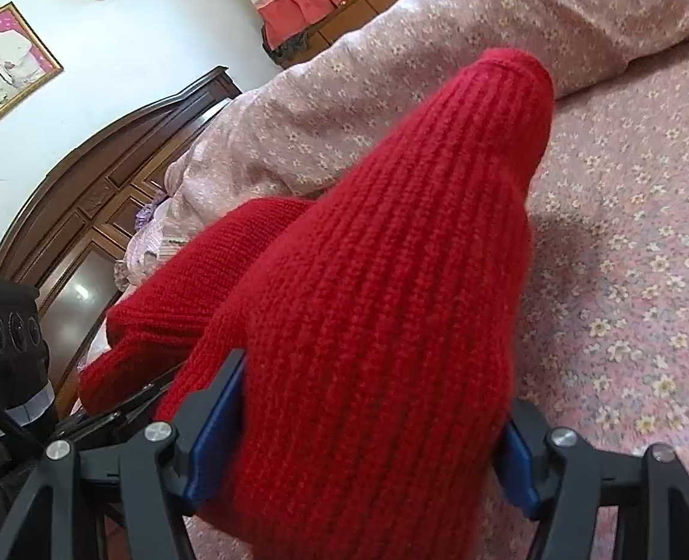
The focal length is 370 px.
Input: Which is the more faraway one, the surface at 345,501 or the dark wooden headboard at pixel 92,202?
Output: It's the dark wooden headboard at pixel 92,202.
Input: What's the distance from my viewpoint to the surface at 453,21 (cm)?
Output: The surface at 453,21 sits about 25.9 cm away.
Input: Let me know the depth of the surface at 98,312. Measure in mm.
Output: Approximately 1100 mm.
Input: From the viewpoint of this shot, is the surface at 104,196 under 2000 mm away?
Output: Yes
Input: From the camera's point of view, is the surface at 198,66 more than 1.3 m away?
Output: Yes
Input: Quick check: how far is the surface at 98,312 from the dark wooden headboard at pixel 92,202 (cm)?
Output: Somewhere around 50.1 cm.
